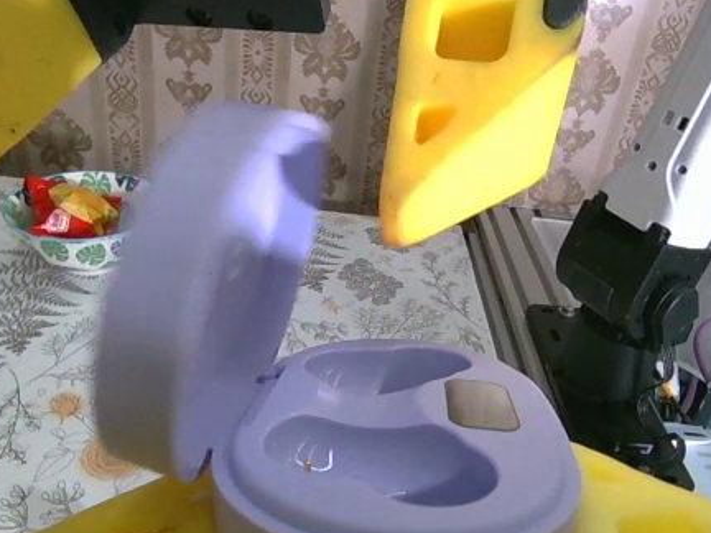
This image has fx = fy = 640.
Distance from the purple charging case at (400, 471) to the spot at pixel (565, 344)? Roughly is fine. I'd say 18 inches.
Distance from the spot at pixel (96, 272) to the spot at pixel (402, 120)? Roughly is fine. I'd say 19 inches.
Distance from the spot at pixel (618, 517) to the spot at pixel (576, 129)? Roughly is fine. I'd say 27 inches.
